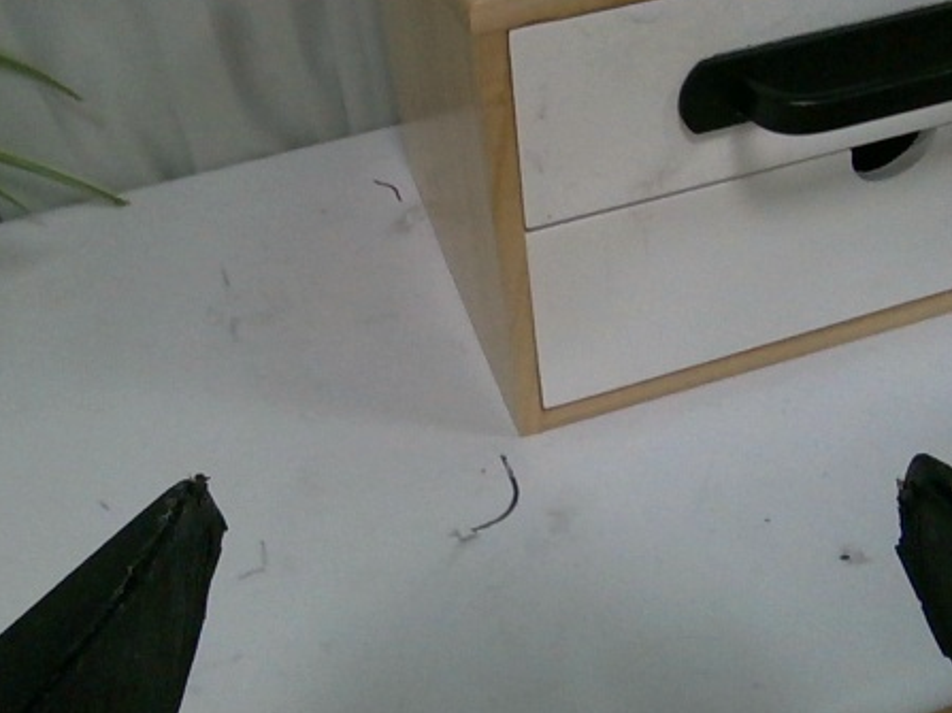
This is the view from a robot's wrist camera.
1. Please estimate the fingertips' distance from the drawer at (597, 77). A rough figure will do.
210 millimetres.
